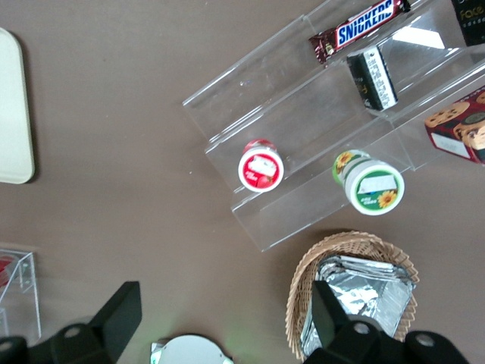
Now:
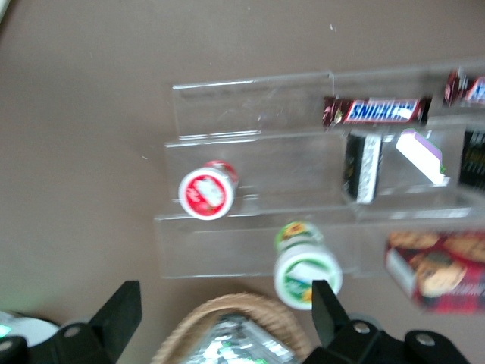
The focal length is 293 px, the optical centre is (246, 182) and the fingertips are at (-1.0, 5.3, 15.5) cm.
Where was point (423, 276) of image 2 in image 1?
[470, 135]
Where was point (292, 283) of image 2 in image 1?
[366, 197]
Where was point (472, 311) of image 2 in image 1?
out of view
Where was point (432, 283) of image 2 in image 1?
[480, 136]
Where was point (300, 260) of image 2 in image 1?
[362, 178]
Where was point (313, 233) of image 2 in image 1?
[360, 153]
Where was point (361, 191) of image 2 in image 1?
[382, 98]
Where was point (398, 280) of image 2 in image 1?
[452, 150]
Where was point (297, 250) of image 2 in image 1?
[355, 172]
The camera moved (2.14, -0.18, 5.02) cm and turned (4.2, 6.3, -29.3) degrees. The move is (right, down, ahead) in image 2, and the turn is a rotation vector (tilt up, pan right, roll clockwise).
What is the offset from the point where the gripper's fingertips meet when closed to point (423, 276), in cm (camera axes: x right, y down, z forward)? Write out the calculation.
In image 1: (470, 135)
Lens distortion: small
Corrected for the turn = (470, 135) rotated by (-4.2, -6.3, 29.3) degrees = (414, 258)
Shift in y = 258 − 276 = -18 px
Pixels from centre = 258 − 182 = 76 px
Depth = (focal length × move down − pixels from centre × move ahead) / shift = (293 × (-0.18) − 76 × 5.02) / (-18) = (-52.74 − 381.52) / (-18) = -434.26 / (-18) = 24.1 cm
Right of the camera ≈ 14.8 cm
Down from the camera ≈ 7.9 cm
From the fingertips = (right, down, depth) − fingertips = (14.8, 7.9, 24.1) − (-1.0, 5.3, 15.5) = (15.8, 2.6, 8.6) cm
Between the fingers? no
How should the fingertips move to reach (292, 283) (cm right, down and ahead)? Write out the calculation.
In image 1: (366, 197)
Lens distortion: small
Corrected for the turn = (366, 197) rotated by (-4.2, -6.3, 29.3) degrees = (305, 265)
Shift in y = 265 − 283 = -18 px
Pixels from centre = 265 − 182 = 83 px
Depth = (focal length × move down − pixels from centre × move ahead) / shift = (293 × (-0.18) − 83 × 5.02) / (-18) = (-52.74 − 416.66) / (-18) = -469.4 / (-18) = 26.1 cm
Right of the camera = (x − centre x) × depth / focal length = (292 − 246) × 26.1 / 293 = 4.1 cm
Down from the camera = (y − centre y) × depth / focal length = (283 − 182) × 26.1 / 293 = 9.0 cm
From the fingertips = (right, down, depth) − fingertips = (4.1, 9.0, 26.1) − (-1.0, 5.3, 15.5) = (5.1, 3.7, 10.6) cm
Between the fingers? no
